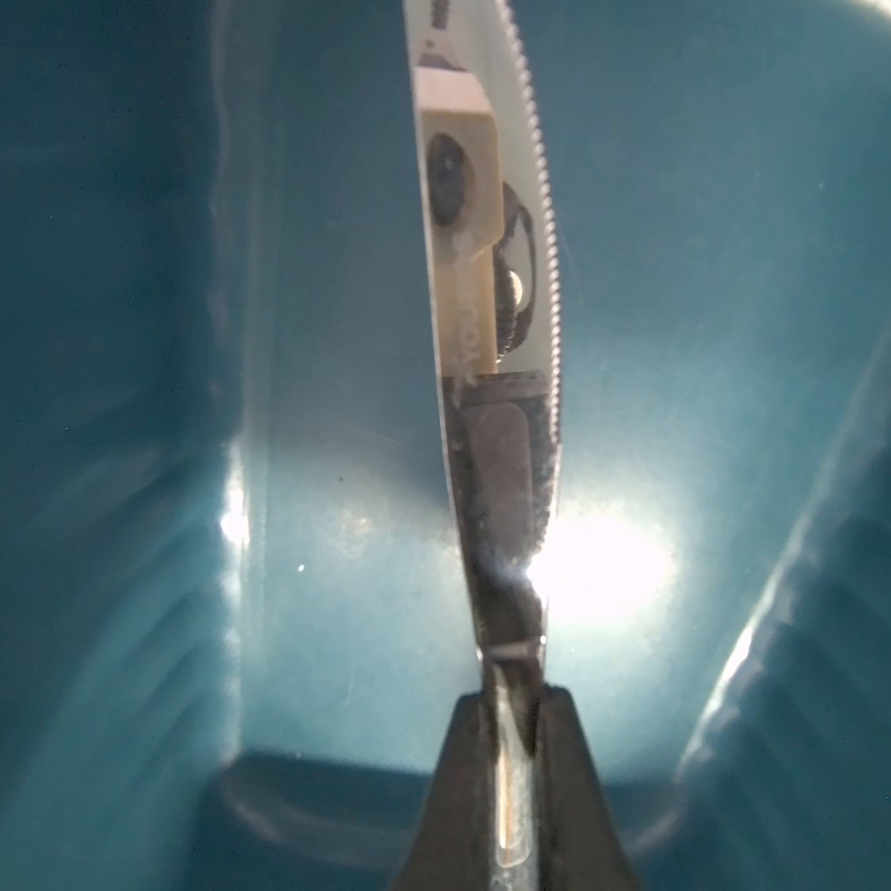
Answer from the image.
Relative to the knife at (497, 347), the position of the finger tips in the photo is lower.
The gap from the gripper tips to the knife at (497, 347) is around 0.068 meters.
